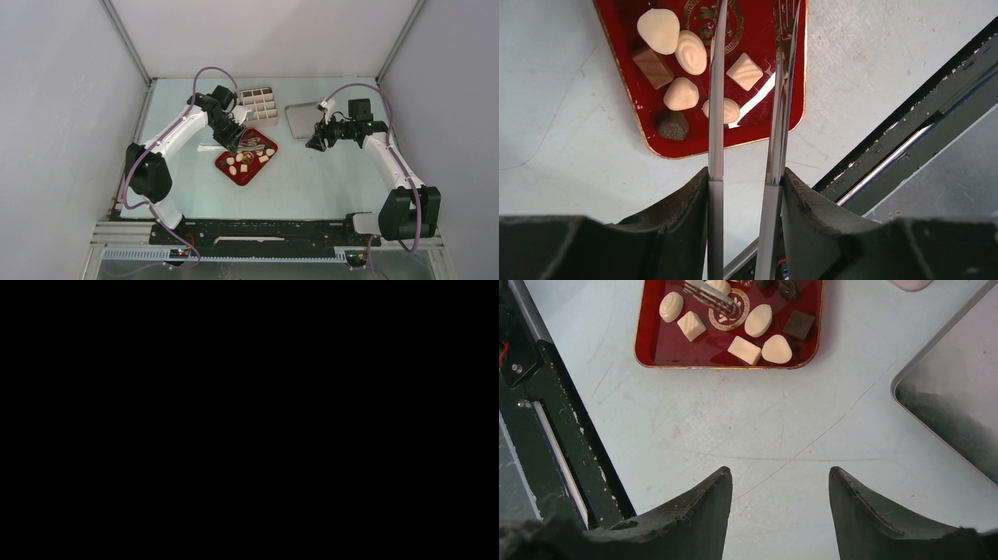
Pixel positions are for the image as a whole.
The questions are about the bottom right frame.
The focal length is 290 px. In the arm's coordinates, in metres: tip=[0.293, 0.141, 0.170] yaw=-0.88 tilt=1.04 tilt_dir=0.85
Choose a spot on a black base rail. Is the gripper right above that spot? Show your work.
Black base rail: at (557, 445)
Spot straight below the gripper: (821, 475)
Offset right in the picture ≈ -0.380 m
Offset up in the picture ≈ 0.048 m
Picture right, in the arm's axes = (cos(yaw), sin(yaw)) = (cos(-0.88), sin(-0.88)) = (0.637, -0.771)
Picture up, in the arm's axes = (-sin(yaw), cos(yaw)) = (0.771, 0.637)
Move = offset right × picture right + offset up × picture up = -0.380 × (0.637, -0.771) + 0.048 × (0.771, 0.637) = (-0.205, 0.324) m
Target = tip + move = (0.293, 0.141) + (-0.205, 0.324) = (0.088, 0.465) m
Distance to move = √((-0.205)² + 0.324²) = 0.383 m
Lined up (within 0.02 m)? 0.383 ≥ 0.02, so no
